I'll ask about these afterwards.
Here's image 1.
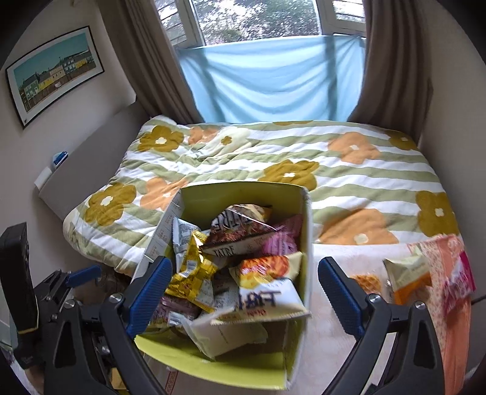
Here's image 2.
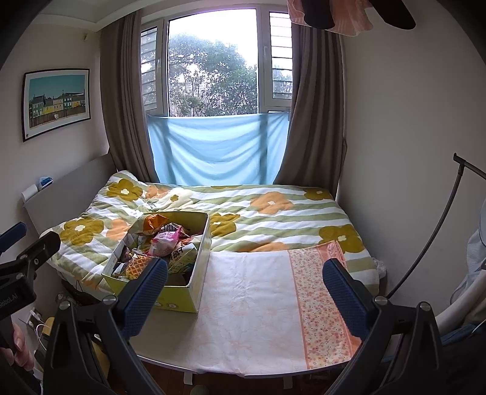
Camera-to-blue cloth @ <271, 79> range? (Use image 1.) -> 1.067 m.
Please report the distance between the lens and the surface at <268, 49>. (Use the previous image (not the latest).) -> 0.906 m.
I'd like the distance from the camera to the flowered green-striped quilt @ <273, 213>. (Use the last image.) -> 1.142 m.
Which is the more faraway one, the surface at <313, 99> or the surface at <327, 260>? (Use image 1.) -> The surface at <313, 99>.
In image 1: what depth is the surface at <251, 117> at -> 1.309 m.
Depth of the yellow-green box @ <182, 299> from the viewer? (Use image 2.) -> 0.359 m.
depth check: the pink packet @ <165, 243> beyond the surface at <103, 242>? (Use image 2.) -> No.
